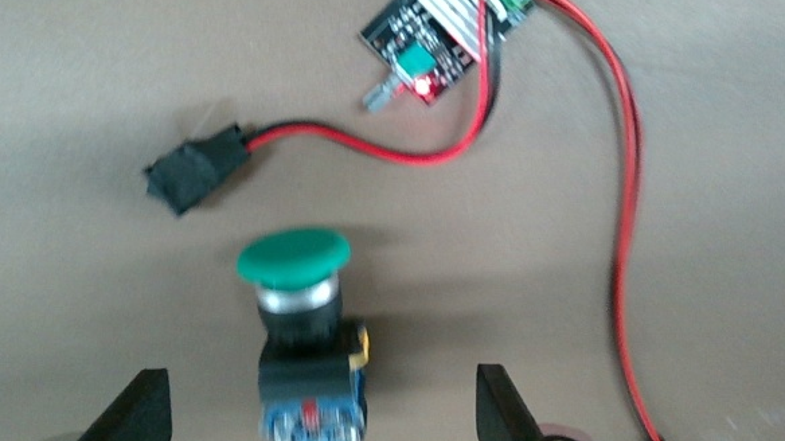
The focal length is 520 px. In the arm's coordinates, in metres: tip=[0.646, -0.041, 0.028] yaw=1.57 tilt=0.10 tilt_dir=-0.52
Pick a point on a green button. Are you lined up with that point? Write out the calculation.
Green button: pixel (303, 311)
Going straight down, the gripper lands at: (331, 355)
Gap right in the image ≈ -0.009 m
Gap up in the image ≈ 0.016 m
Image right, in the arm's axes = (cos(yaw), sin(yaw)) = (cos(1.57), sin(1.57)) = (0.001, 1.000)
Image up, in the arm's axes = (-sin(yaw), cos(yaw)) = (-1.000, 0.001)
Move = gap right · image right + gap up · image up = -0.009 · (0.001, 1.000) + 0.016 · (-1.000, 0.001) = (-0.016, -0.009) m
New position = tip + move = (0.646, -0.041) + (-0.016, -0.009) = (0.630, -0.050) m
Distance to move = √((-0.016)² + (-0.009)²) = 0.018 m
Lined up (within 0.02 m)? 0.018 < 0.02, so yes
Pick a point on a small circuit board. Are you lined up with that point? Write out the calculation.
Small circuit board: pixel (448, 27)
Going straight down, the gripper lands at: (331, 355)
Gap right in the image ≈ 0.041 m
Gap up in the image ≈ 0.109 m
Image right, in the arm's axes = (cos(yaw), sin(yaw)) = (cos(1.57), sin(1.57)) = (0.001, 1.000)
Image up, in the arm's axes = (-sin(yaw), cos(yaw)) = (-1.000, 0.001)
Move = gap right · image right + gap up · image up = 0.041 · (0.001, 1.000) + 0.109 · (-1.000, 0.001) = (-0.109, 0.041) m
New position = tip + move = (0.646, -0.041) + (-0.109, 0.041) = (0.537, 0.000) m
Distance to move = √((-0.109)² + 0.041²) = 0.116 m
Lined up (within 0.02 m)? 0.116 ≥ 0.02, so no
